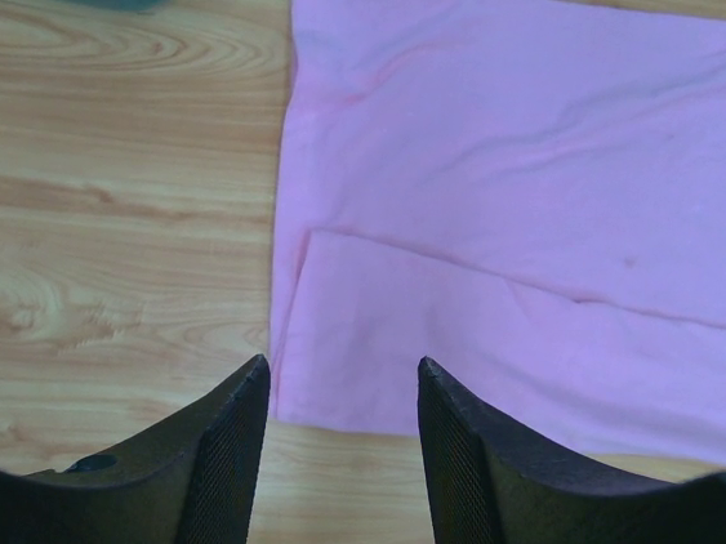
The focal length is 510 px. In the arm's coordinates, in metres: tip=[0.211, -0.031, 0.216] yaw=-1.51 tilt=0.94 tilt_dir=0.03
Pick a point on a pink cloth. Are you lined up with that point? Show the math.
Pink cloth: pixel (513, 190)
Spot straight below the gripper: (332, 354)
Gap right in the image: about 0.132 m
Gap up in the image: about 0.120 m
Image right, in the arm's axes = (cos(yaw), sin(yaw)) = (cos(-1.51), sin(-1.51)) = (0.061, -0.998)
Image up, in the arm's axes = (-sin(yaw), cos(yaw)) = (0.998, 0.061)
Move = gap right * image right + gap up * image up = 0.132 * (0.061, -0.998) + 0.120 * (0.998, 0.061) = (0.128, -0.124) m
Target = tip + move = (0.211, -0.031) + (0.128, -0.124) = (0.339, -0.155) m
Distance to move = sqrt(0.128^2 + (-0.124)^2) = 0.178 m
Lined up (within 0.02 m)? 0.178 >= 0.02, so no
